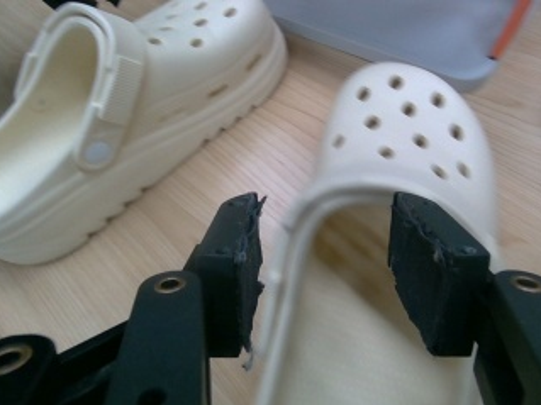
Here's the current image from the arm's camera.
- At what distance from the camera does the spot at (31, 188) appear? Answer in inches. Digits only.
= 8.7
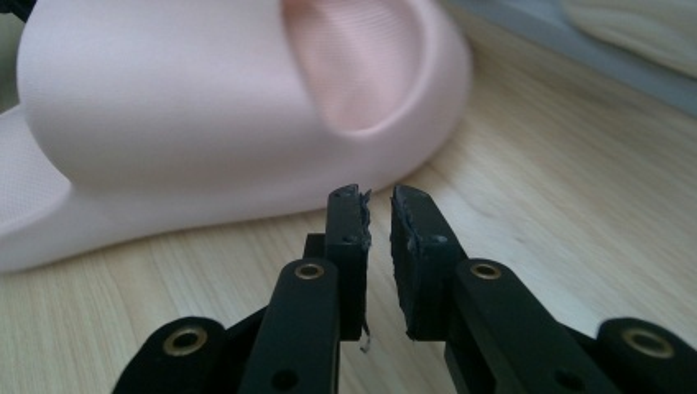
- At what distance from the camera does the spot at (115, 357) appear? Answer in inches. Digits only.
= 5.6
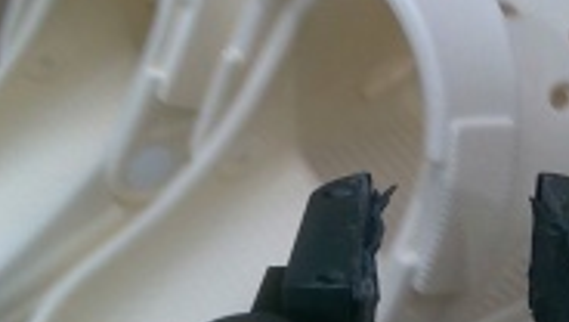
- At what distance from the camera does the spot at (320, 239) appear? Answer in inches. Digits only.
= 3.3
